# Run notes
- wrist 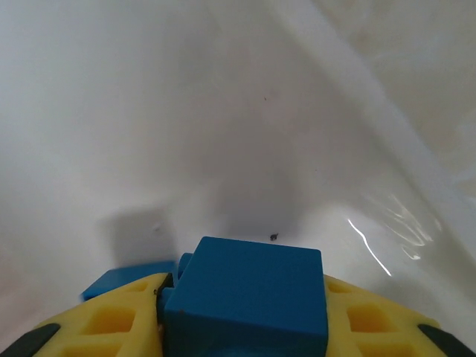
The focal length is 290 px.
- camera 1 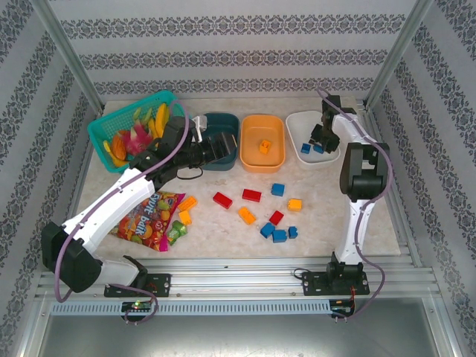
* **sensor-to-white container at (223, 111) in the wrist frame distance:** 114 millimeters
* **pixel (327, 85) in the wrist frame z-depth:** 107 millimeters
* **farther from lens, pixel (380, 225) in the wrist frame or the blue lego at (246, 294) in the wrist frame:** pixel (380, 225) in the wrist frame
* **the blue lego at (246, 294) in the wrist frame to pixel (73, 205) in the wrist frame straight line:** 96 millimeters
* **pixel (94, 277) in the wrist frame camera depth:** 135 millimeters
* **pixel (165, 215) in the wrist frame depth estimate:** 125 millimeters
